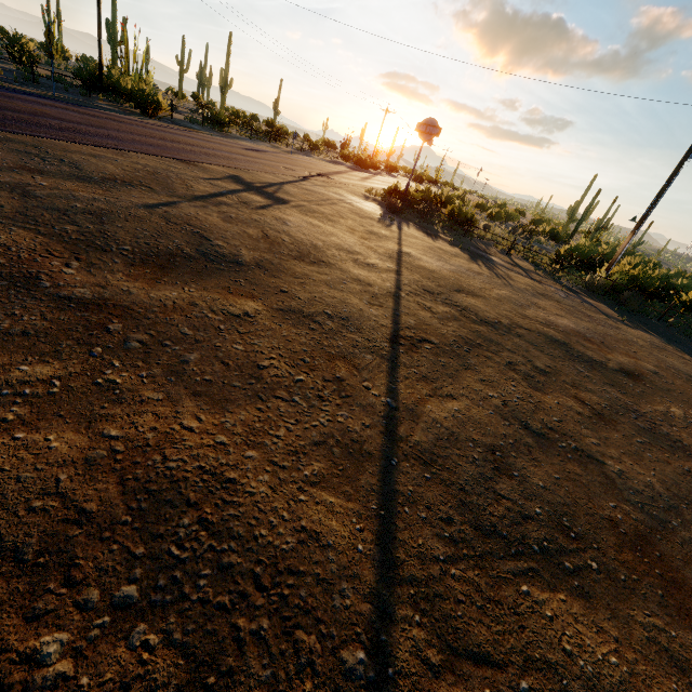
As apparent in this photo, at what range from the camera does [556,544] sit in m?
3.21

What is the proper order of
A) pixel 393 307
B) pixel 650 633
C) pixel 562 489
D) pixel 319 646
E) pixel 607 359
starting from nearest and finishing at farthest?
pixel 319 646
pixel 650 633
pixel 562 489
pixel 393 307
pixel 607 359

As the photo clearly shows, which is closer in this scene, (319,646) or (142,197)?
(319,646)

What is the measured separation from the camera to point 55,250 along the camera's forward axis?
4574mm

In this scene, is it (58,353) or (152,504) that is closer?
(152,504)

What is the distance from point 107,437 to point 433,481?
2.86 m

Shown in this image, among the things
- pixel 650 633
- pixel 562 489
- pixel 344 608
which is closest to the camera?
pixel 344 608

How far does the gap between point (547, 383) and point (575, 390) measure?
1.93 ft

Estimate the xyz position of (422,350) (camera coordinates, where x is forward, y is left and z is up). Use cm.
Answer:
(568, -125, -8)

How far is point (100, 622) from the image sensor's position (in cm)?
183

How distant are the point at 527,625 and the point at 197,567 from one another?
92.5 inches

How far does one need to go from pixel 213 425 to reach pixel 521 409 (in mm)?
4190

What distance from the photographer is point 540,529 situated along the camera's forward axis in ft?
10.8

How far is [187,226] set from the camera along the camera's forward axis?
667 centimetres

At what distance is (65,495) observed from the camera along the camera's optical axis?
225cm

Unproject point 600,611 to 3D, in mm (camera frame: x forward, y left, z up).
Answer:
(2801, -2061, -2149)

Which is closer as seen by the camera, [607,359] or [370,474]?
[370,474]

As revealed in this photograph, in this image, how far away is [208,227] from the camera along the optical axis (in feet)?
22.9

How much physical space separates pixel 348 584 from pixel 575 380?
20.3 feet

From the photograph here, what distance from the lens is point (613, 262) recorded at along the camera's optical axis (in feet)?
56.0

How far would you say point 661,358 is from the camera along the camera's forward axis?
396 inches

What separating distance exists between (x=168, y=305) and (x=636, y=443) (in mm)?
7086

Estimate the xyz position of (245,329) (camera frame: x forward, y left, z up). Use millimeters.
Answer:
(4594, 1328, 223)
